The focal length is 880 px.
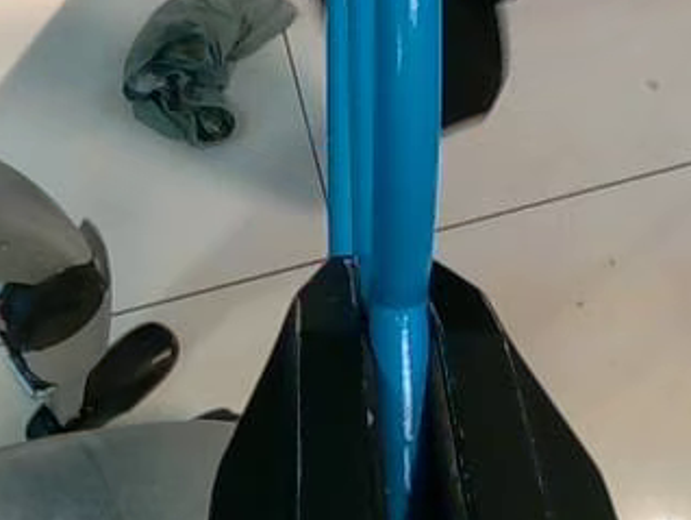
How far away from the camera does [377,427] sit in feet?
0.246

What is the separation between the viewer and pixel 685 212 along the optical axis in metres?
0.909

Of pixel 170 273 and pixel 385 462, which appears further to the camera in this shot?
pixel 170 273

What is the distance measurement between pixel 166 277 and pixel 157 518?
558 millimetres

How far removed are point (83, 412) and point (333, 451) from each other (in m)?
0.850

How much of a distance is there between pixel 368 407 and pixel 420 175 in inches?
0.80

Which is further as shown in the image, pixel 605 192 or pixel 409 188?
pixel 605 192

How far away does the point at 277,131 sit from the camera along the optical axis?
0.997m

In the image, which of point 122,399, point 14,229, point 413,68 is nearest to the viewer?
point 413,68

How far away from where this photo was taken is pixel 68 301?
632 mm

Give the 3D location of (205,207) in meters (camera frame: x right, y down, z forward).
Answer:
(-0.159, -0.059, 0.975)

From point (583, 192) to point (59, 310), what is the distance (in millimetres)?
556

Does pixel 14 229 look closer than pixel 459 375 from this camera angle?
No

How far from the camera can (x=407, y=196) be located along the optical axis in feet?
0.242

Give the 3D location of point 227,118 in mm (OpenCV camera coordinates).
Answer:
(-138, -163, 994)

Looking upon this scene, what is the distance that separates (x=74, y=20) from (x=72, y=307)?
1.867ft

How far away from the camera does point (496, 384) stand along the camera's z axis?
0.260ft

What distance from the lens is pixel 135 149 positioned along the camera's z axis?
100.7cm

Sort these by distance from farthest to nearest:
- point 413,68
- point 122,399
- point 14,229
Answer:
point 122,399, point 14,229, point 413,68

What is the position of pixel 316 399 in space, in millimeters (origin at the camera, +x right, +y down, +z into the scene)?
(-3, 12, 77)

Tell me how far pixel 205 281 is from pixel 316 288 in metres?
0.870

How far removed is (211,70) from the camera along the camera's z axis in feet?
3.329

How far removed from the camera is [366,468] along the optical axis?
71mm
